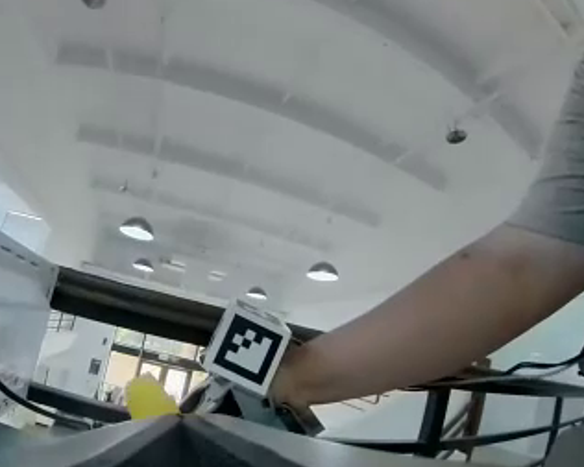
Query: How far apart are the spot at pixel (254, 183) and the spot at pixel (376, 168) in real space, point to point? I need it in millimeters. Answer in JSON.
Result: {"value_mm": 1854}
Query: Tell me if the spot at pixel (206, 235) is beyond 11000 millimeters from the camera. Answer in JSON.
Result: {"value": false}
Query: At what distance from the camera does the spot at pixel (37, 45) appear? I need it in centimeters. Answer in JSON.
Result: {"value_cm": 198.2}
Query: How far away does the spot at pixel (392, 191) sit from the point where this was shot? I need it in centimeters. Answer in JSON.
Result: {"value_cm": 469.3}
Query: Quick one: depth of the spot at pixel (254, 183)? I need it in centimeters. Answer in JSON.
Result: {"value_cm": 464.9}
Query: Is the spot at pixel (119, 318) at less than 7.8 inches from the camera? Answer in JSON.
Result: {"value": false}
